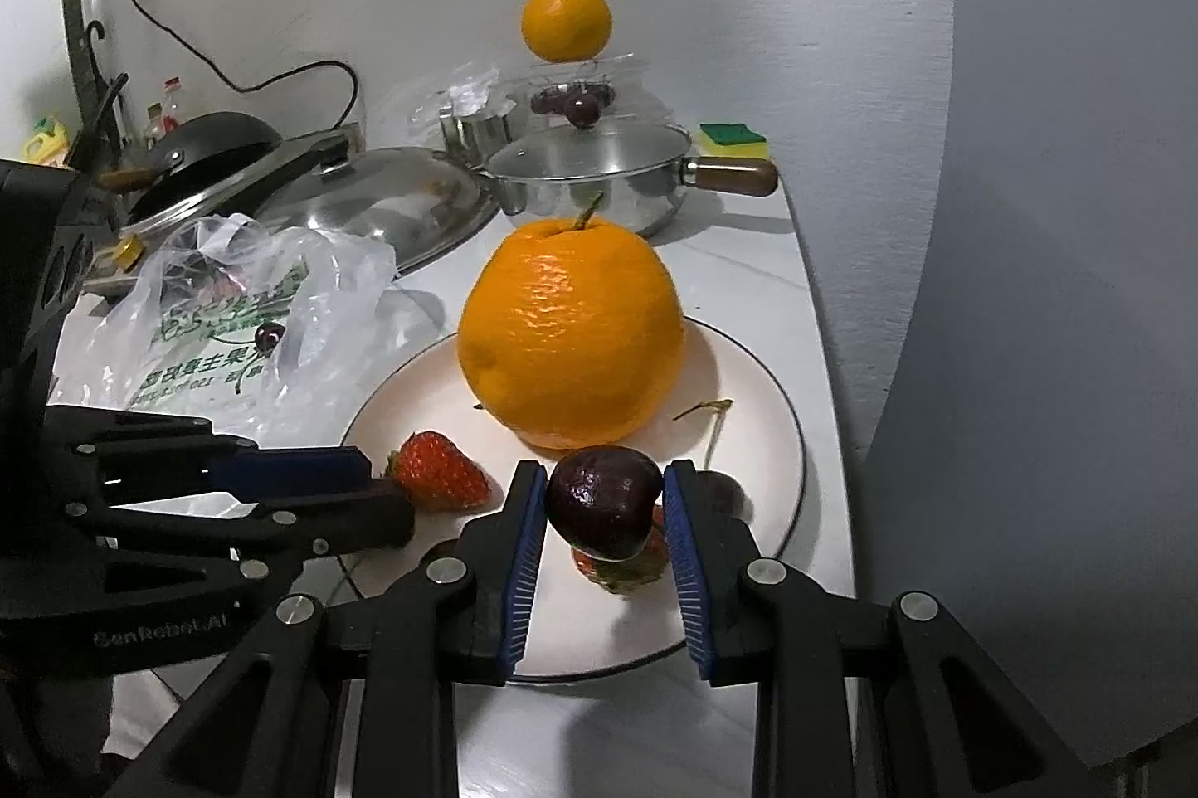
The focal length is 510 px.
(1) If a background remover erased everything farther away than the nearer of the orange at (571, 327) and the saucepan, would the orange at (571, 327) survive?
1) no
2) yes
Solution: 2
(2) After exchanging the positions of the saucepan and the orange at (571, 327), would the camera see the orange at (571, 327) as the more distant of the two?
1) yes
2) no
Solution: 1
